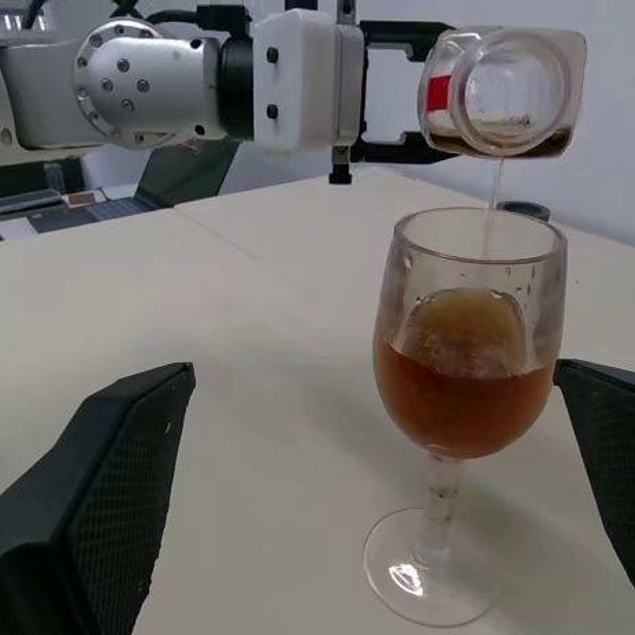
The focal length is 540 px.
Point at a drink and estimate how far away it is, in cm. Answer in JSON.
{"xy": [460, 389], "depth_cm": 18.5}
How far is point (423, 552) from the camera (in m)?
0.269
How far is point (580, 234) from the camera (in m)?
0.651
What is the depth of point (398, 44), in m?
0.240
